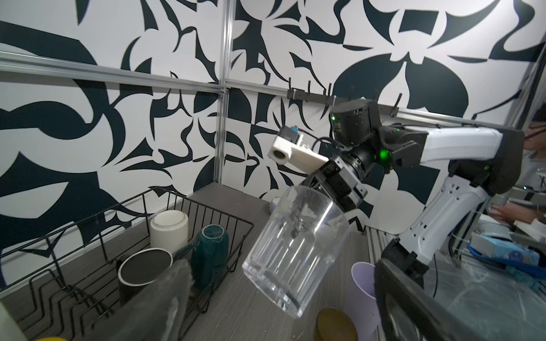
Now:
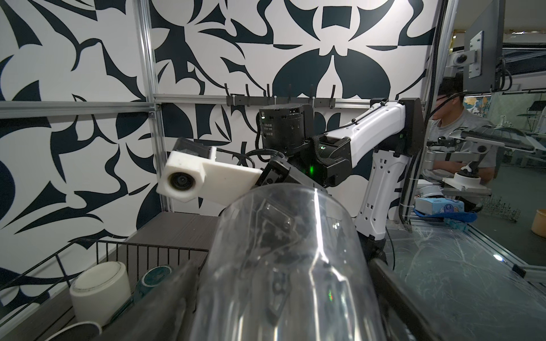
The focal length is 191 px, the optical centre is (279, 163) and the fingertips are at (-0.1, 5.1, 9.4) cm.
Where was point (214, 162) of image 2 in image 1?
[298, 148]
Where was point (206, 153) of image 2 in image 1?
[295, 140]
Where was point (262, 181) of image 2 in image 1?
[324, 167]
